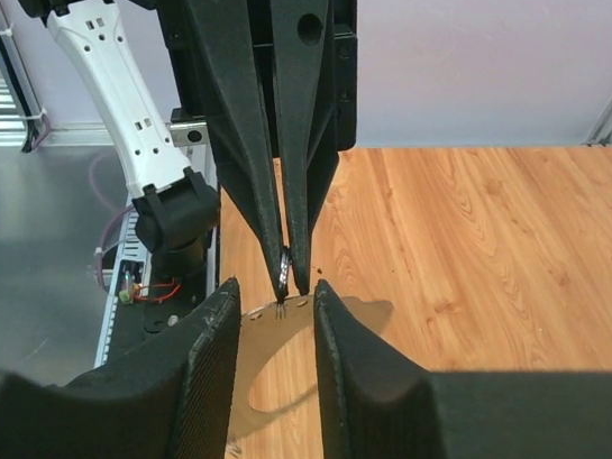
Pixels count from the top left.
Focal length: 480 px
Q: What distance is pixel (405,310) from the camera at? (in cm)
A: around 60.7 cm
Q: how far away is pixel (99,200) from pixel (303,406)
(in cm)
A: around 41.7 cm
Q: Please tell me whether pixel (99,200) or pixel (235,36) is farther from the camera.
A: pixel (99,200)
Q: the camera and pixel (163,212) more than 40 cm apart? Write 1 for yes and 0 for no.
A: 1
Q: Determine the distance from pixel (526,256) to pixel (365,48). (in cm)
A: around 39.5 cm
